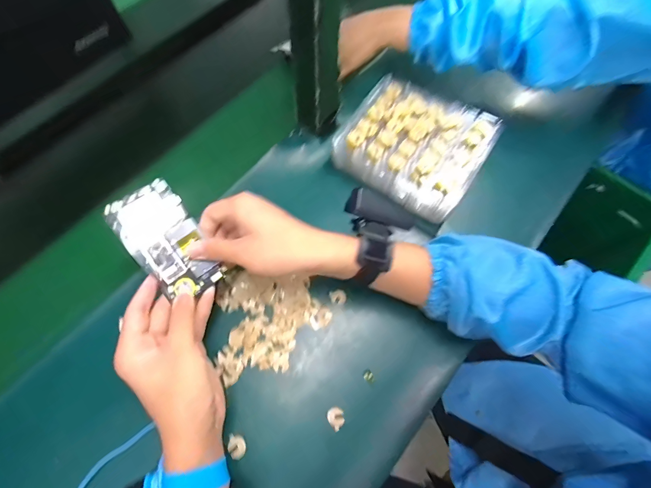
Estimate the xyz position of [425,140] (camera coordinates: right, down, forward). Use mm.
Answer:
(126, -133, 435)

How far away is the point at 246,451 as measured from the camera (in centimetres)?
34.8

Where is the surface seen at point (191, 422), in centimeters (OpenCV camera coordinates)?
(-11.3, 14.8, 28.0)

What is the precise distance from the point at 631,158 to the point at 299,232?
649mm

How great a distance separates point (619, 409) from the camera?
0.284 metres

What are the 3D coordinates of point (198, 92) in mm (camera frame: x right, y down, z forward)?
(-252, -300, 642)

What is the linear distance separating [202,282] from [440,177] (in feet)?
0.974

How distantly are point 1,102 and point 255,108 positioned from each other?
1.305 feet

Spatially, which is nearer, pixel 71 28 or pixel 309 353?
pixel 309 353

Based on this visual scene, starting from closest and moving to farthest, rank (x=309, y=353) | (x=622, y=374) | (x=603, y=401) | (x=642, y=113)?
(x=622, y=374) < (x=603, y=401) < (x=309, y=353) < (x=642, y=113)

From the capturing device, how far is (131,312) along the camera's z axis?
313 millimetres

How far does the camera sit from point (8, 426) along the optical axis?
13.69 inches

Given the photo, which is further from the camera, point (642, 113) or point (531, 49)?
point (642, 113)

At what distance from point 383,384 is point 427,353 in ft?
0.197

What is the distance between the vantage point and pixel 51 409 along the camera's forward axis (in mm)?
376

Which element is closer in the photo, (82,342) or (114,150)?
(82,342)

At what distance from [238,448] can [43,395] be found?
0.239 m

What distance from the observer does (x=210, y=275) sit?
35.5 cm

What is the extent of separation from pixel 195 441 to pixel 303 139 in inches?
15.34

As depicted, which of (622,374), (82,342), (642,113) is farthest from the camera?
(642,113)

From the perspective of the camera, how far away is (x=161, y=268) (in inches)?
13.28

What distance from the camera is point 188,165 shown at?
0.649 metres

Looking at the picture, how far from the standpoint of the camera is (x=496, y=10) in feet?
1.330
